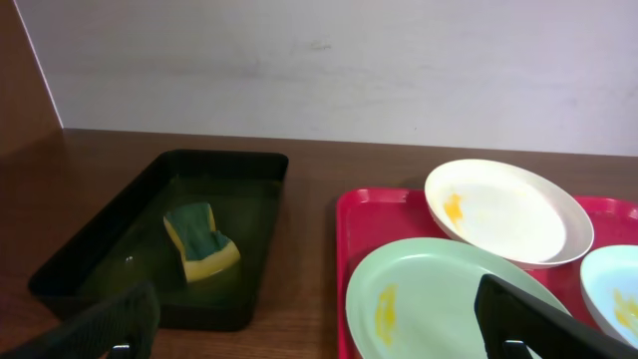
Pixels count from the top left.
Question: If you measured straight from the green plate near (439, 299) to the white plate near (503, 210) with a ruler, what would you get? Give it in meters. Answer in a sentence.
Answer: My estimate is 0.184 m.

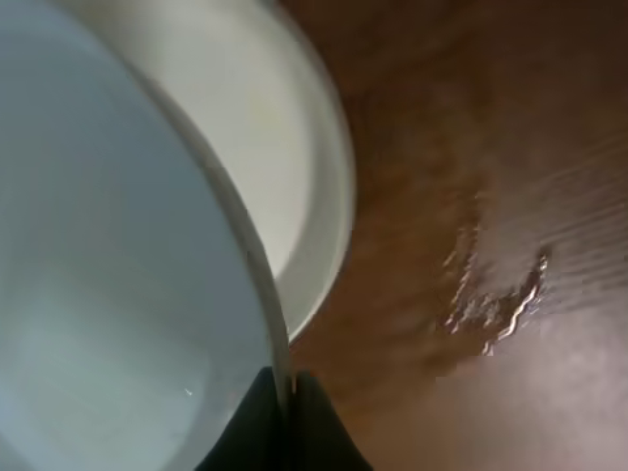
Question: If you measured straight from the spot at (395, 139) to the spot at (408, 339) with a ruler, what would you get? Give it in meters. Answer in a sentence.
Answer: My estimate is 0.097 m.

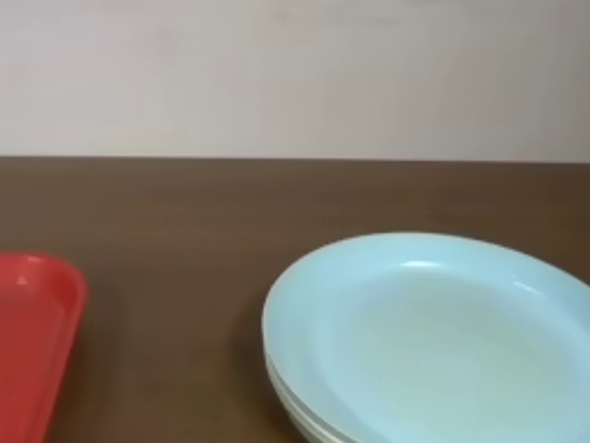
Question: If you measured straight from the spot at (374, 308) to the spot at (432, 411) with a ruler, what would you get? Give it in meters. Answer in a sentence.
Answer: My estimate is 0.076 m.

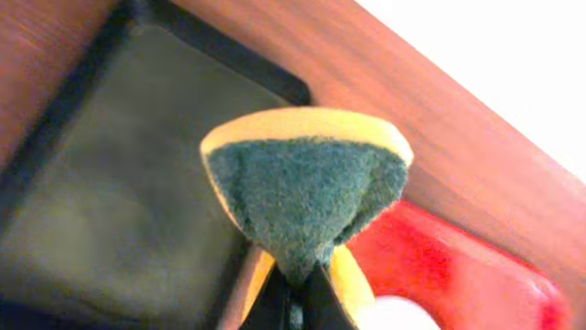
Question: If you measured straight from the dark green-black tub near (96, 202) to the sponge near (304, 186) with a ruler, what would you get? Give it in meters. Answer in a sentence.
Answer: My estimate is 0.252 m.

